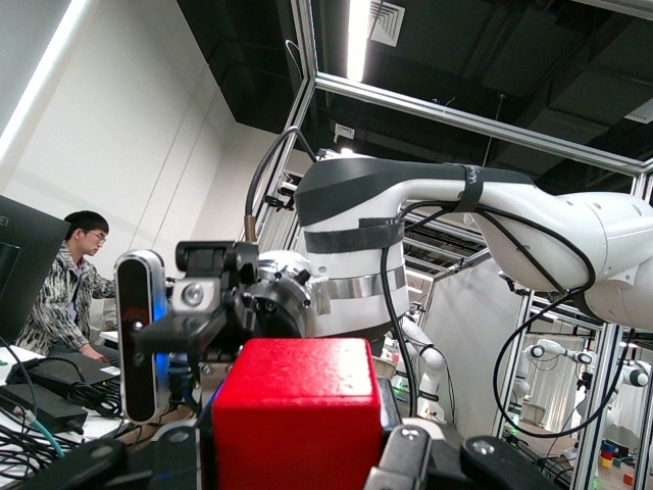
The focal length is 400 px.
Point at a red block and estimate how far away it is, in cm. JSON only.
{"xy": [296, 410], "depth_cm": 10.9}
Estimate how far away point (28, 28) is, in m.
2.16
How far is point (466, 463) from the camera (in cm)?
10.3
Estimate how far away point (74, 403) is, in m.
0.88
